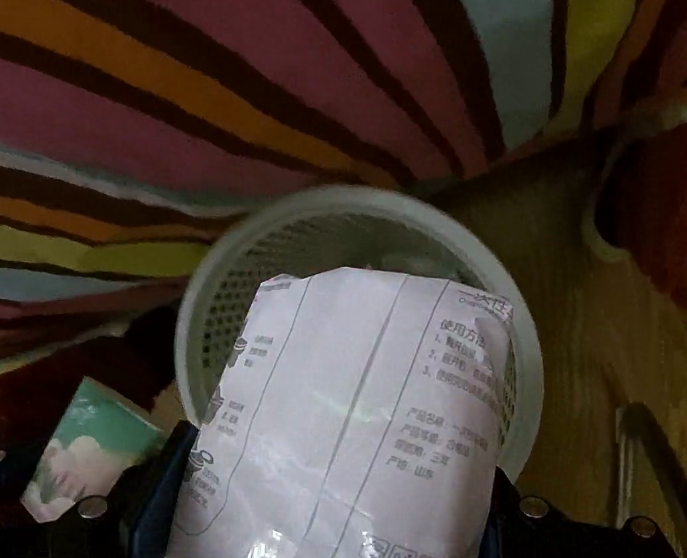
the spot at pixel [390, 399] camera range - 80 millimetres
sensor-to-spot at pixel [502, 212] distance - 424 millimetres
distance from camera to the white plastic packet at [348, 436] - 78 millimetres
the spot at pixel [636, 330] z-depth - 385 millimetres
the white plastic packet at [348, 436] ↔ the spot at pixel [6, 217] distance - 153 millimetres
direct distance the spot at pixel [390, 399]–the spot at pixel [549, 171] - 417 millimetres
